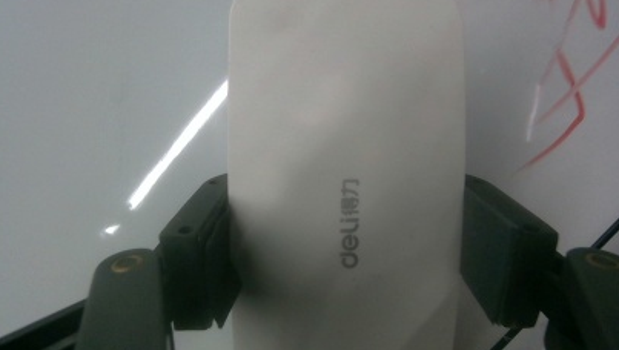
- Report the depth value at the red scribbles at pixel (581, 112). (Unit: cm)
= 11.8
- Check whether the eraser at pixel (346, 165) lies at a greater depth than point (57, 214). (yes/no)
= No.
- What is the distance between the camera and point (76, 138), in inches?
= 4.4
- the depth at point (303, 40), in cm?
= 8.0
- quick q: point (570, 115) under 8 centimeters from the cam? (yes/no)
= No.
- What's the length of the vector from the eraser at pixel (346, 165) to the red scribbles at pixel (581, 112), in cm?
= 9.8
